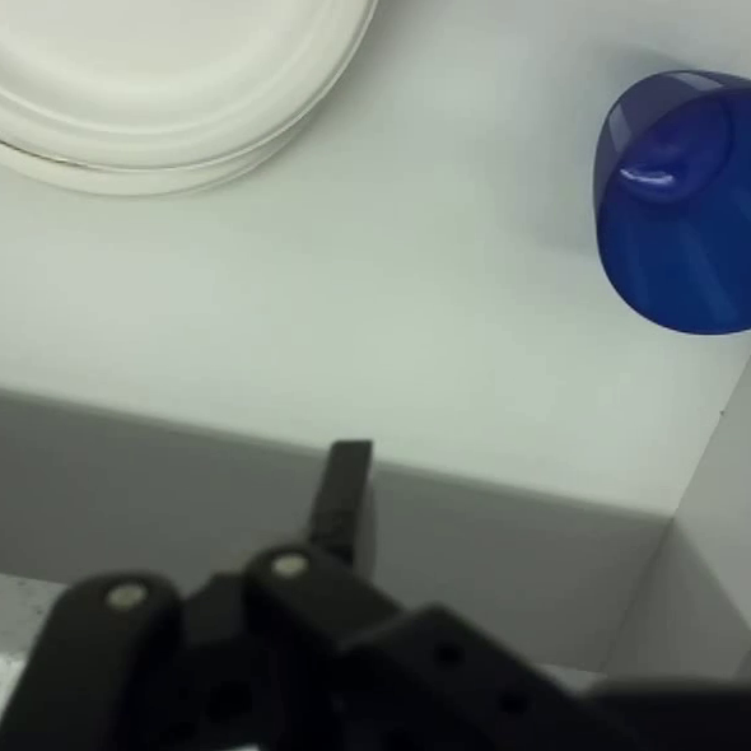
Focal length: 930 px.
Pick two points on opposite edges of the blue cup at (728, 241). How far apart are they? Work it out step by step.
True span ≈ 8.0 cm
Edges: (728, 75), (728, 334)
Span in pixels = 334 − 75 = 259 px
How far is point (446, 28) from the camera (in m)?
0.321
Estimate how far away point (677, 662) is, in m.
0.386
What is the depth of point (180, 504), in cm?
42.7
